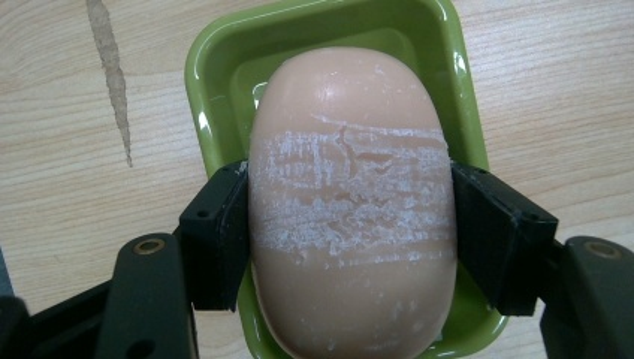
How far into the scene is the green dish at <217, 90>, counting from the camera? Round it. Tell me briefly.
Answer:
It's 12 centimetres away.
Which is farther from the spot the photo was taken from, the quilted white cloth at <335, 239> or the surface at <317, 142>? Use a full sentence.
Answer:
This image doesn't seem to have a quilted white cloth in it.
Give an estimate of the distance between the surface at <30, 237> and the surface at <20, 166>. Round it. Tell me briefly.
Answer:
Somewhere around 3 centimetres.
